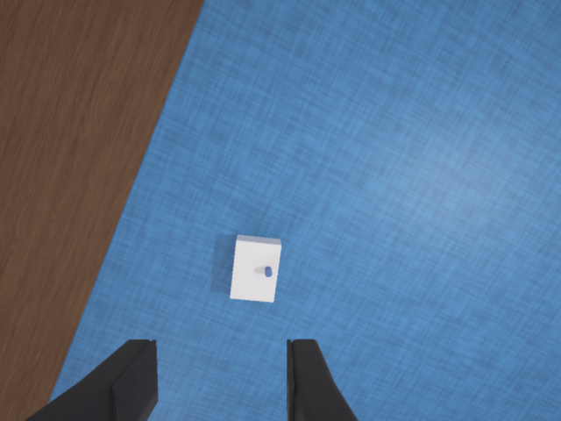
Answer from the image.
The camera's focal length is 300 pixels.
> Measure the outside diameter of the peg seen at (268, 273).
~8 mm
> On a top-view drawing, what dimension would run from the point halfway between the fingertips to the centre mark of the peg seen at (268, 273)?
~59 mm
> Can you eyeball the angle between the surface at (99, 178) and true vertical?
~90 degrees
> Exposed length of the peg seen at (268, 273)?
~10 mm
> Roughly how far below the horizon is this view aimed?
~78 degrees
